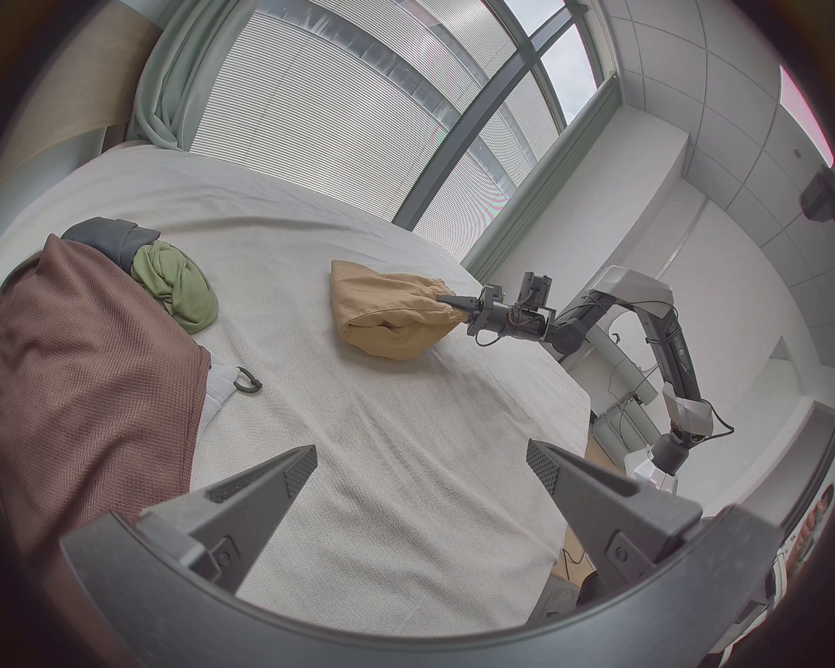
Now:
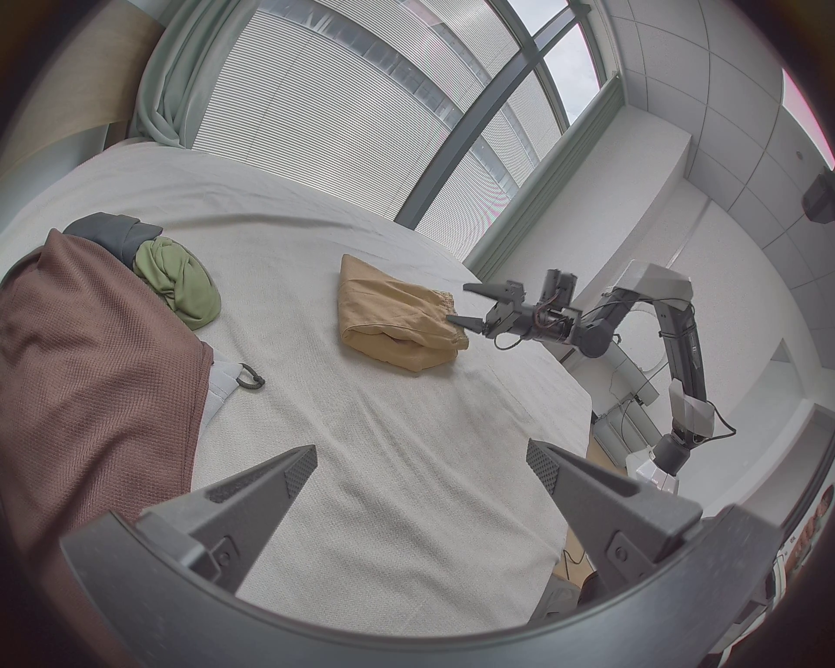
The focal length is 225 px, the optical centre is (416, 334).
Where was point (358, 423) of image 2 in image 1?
[355, 425]
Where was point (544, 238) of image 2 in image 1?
[542, 239]
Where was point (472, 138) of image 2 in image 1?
[470, 138]
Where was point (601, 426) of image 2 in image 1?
[600, 425]
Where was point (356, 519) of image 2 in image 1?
[353, 520]
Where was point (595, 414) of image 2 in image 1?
[594, 413]
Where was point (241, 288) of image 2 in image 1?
[238, 291]
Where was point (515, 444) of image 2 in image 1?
[513, 444]
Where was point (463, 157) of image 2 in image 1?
[461, 158]
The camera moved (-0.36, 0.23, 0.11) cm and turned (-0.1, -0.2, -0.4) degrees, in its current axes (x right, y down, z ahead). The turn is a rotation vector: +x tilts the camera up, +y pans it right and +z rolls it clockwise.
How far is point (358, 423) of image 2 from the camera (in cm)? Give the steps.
In image 1: (355, 425)
Lens distortion: small
Without the rotation = (355, 425) rotated by (0.1, 0.2, 0.4) degrees = (355, 424)
Parallax in x = 355 - 358 = -3 px, too small to triangulate
Depth by eye ≈ 22.9 cm
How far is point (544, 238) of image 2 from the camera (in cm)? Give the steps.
In image 1: (542, 239)
Lens distortion: too large to triangulate
Depth by eye ≈ 187.8 cm
